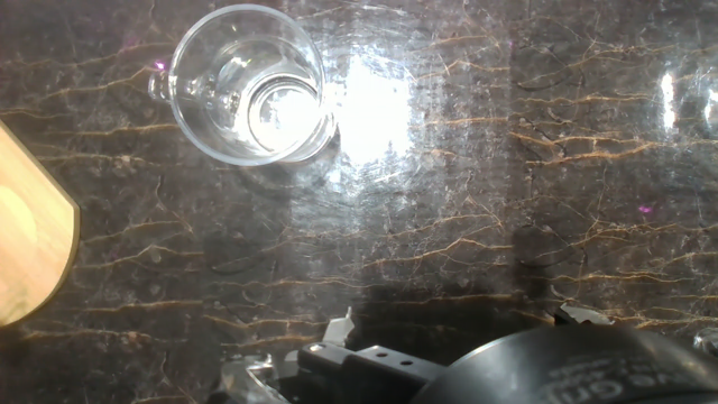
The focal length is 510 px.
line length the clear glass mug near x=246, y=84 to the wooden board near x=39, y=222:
204 millimeters
